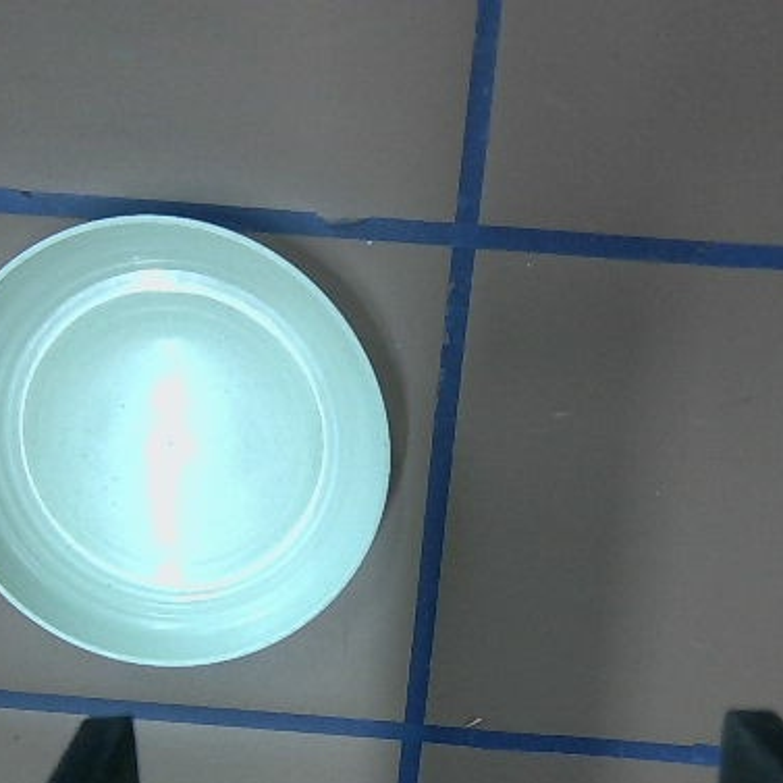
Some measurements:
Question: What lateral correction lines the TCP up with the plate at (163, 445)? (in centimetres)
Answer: 10.4 left

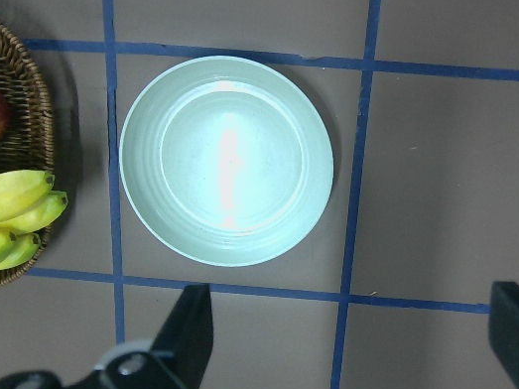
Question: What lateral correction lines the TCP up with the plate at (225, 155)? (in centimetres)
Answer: 10.3 left

